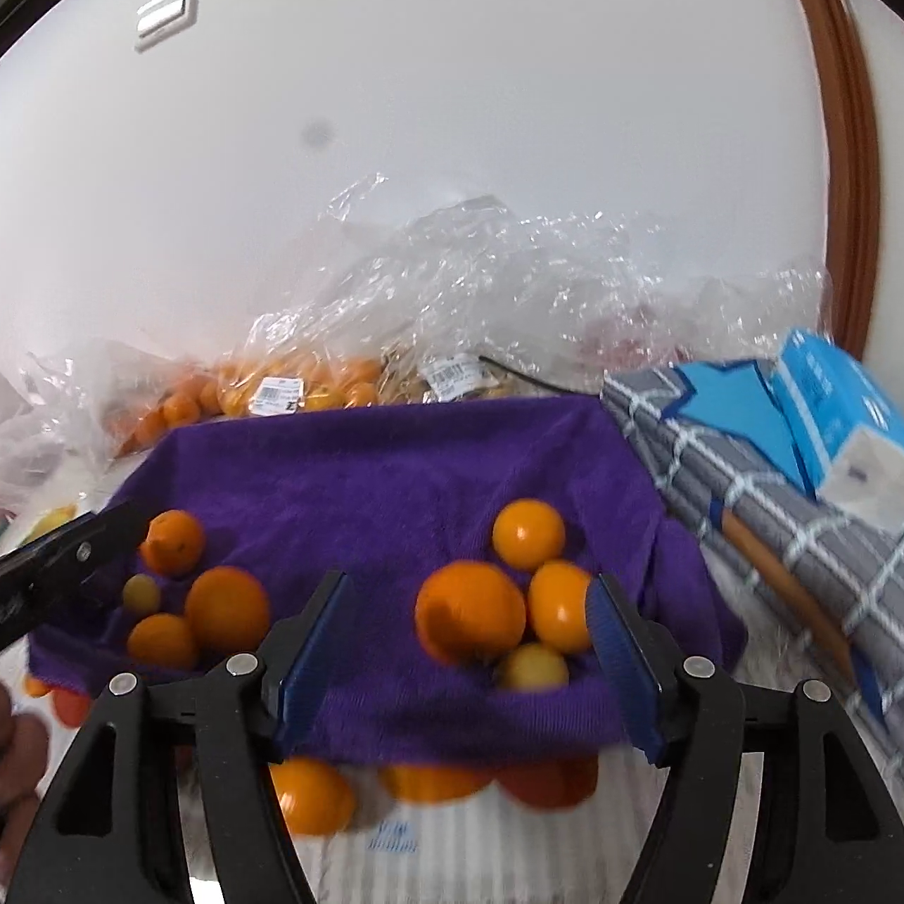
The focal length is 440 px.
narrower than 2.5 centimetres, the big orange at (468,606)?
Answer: no
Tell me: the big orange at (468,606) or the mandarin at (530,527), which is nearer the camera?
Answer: the big orange
